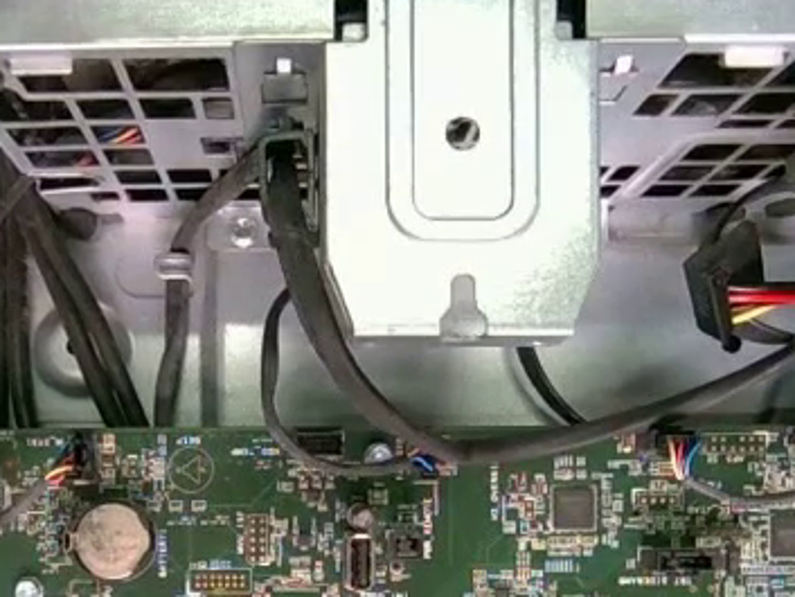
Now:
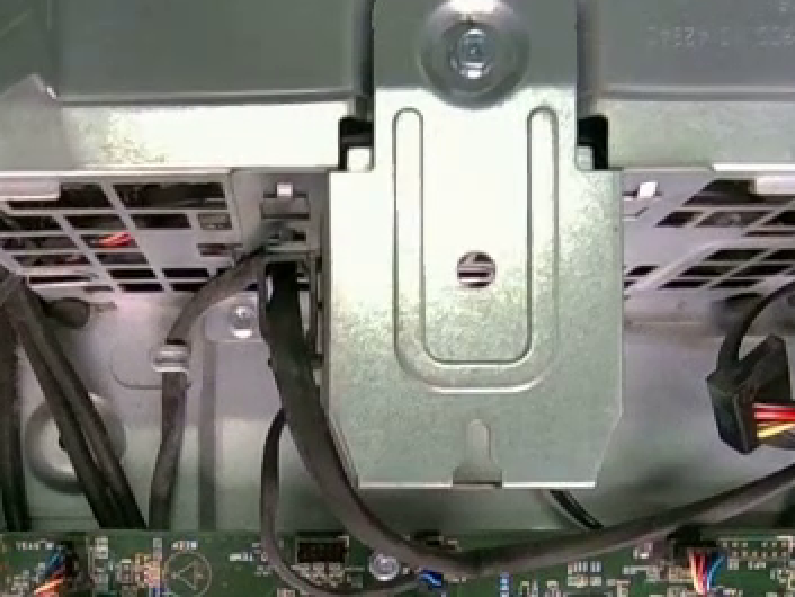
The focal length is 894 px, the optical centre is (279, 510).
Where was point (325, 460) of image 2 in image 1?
[322, 319]
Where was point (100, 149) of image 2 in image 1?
[111, 24]
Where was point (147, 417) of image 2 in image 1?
[151, 326]
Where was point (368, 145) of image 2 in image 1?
[361, 19]
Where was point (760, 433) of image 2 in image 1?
[734, 319]
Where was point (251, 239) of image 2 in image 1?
[251, 132]
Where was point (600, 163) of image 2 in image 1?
[578, 34]
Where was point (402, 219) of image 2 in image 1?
[393, 85]
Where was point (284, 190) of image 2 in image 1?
[284, 66]
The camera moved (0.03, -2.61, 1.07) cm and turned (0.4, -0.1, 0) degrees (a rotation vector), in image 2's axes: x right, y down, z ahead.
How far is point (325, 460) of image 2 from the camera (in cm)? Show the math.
In image 1: (322, 319)
Lens distortion: small
Corrected for the turn = (322, 319) rotated by (-0.4, 0.1, 0) degrees = (323, 326)
Disparity in y = 326 - 460 = -134 px
Pixels from centre = 326 - 510 = -184 px
Depth = (focal length * move down - pixels from centre * move ahead) / disparity = (894 * (-2.61) - (-184) * 1.07) / (-134) = (-2333.34 - (-196.88)) / (-134) = -2136.46 / (-134) = 15.9 cm
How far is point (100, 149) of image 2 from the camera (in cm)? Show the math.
In image 1: (111, 24)
Lens distortion: small
Corrected for the turn = (111, 24) rotated by (-0.4, 0.1, 0) degrees = (113, 32)
Disparity in y = 32 - 149 = -117 px
Pixels from centre = 32 - 510 = -478 px
Depth = (focal length * move down - pixels from centre * move ahead) / disparity = (894 * (-2.61) - (-478) * 1.07) / (-117) = (-2333.34 - (-511.46)) / (-117) = -1821.88 / (-117) = 15.6 cm
